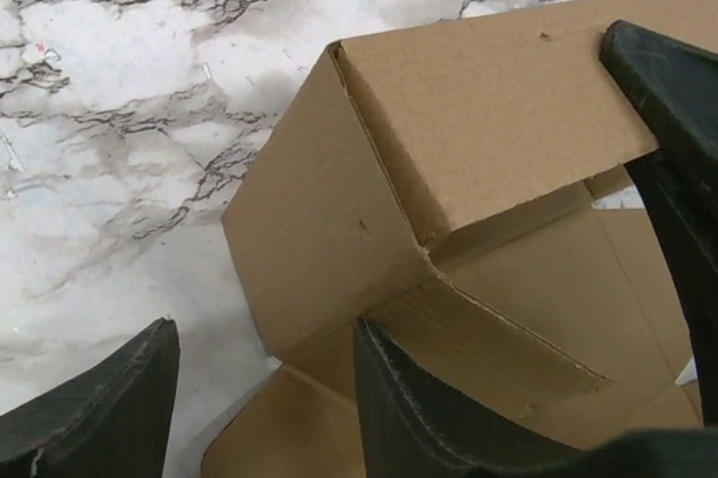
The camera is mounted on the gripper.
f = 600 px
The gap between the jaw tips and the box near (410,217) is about 4.9 cm.
